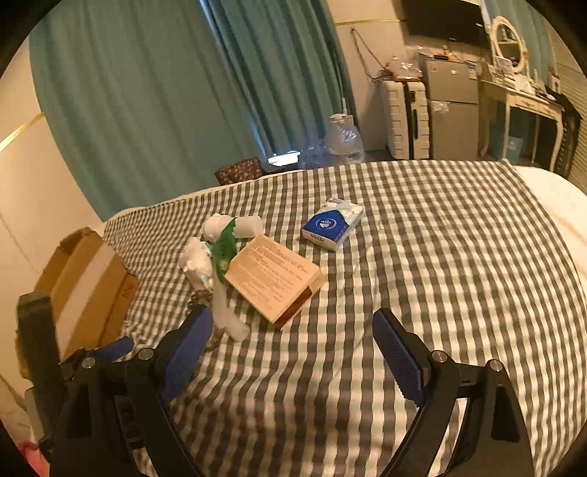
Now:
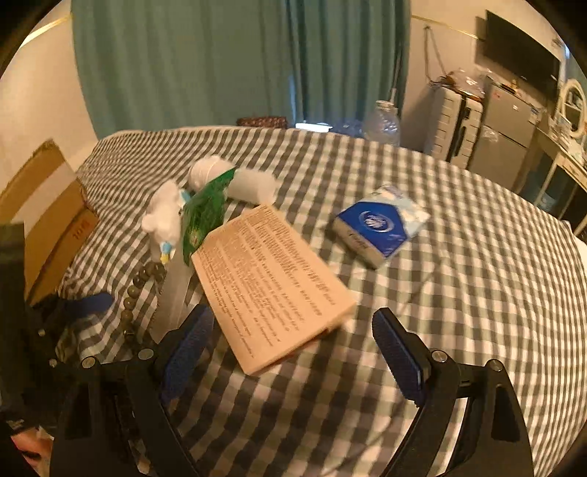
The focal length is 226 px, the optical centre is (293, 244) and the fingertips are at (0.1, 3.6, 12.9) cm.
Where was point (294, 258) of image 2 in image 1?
[281, 257]
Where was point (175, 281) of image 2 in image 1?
[218, 296]
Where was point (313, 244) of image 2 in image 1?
[294, 249]
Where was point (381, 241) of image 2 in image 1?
[331, 234]
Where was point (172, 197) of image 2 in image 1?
[200, 247]
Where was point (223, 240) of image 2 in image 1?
[240, 261]
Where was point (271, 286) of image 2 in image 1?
[273, 274]
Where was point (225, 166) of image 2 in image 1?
[227, 219]
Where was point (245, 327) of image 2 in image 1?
[265, 297]
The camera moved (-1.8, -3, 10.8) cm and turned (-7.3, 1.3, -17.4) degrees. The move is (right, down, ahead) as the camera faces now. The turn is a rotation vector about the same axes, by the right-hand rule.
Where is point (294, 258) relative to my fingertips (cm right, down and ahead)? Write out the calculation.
Same point in image 1: (281, 257)
Lens distortion: small
Corrected for the turn = (281, 257) rotated by (7.3, -1.3, 17.4) degrees = (277, 224)
Disparity in y = 224 − 258 = -34 px
Pixels from centre = 224 − 244 = -20 px
Depth = (focal length × move down − pixels from centre × move ahead) ÷ disparity = (226 × (-3) − (-20) × 10.8) ÷ (-34) = (-678 − (-216)) ÷ (-34) = -462 ÷ (-34) = 13.6 cm
Right of the camera = (x − centre x) × depth ÷ focal length = (294 − 293) × 13.6 ÷ 226 = 0.1 cm
Down from the camera = (y − centre y) × depth ÷ focal length = (258 − 244) × 13.6 ÷ 226 = 0.8 cm
Offset = (right, down, depth) − fingertips = (0.1, 0.8, 13.6) − (0.1, 3.6, 12.9) = (0.0, -2.8, 0.7) cm
Between the fingers? no
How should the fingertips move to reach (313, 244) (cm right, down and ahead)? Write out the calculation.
Same point in image 1: (294, 249)
Lens distortion: small
Corrected for the turn = (294, 249) rotated by (7.3, -1.3, 17.4) degrees = (292, 220)
Disparity in y = 220 − 244 = -24 px
Pixels from centre = 220 − 244 = -24 px
Depth = (focal length × move down − pixels from centre × move ahead) ÷ disparity = (226 × (-3) − (-24) × 10.8) ÷ (-24) = (-678 − (-259.2)) ÷ (-24) = -418.8 ÷ (-24) = 17.4 cm
Right of the camera = (x − centre x) × depth ÷ focal length = (313 − 293) × 17.4 ÷ 226 = 1.5 cm
Down from the camera = (y − centre y) × depth ÷ focal length = (244 − 244) × 17.4 ÷ 226 = 0.0 cm
Offset = (right, down, depth) − fingertips = (1.5, 0.0, 17.4) − (0.1, 3.6, 12.9) = (1.4, -3.6, 4.5) cm
Between the fingers? no
